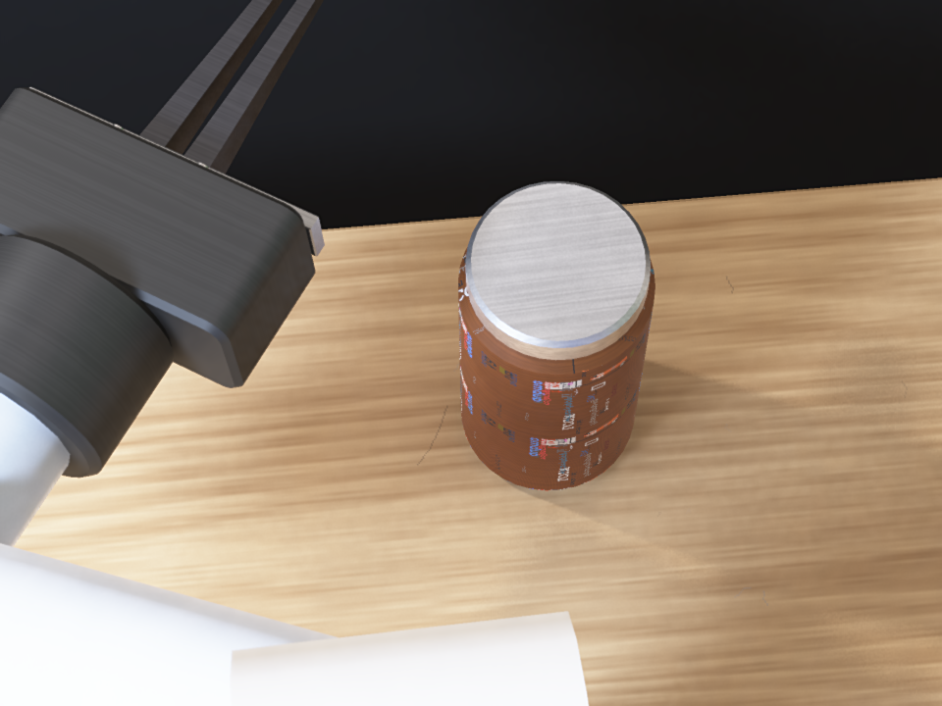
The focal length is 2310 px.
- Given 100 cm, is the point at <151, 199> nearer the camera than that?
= yep
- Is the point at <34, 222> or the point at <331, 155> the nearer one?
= point at <34, 222>
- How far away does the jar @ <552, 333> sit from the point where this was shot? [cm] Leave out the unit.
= 84.2
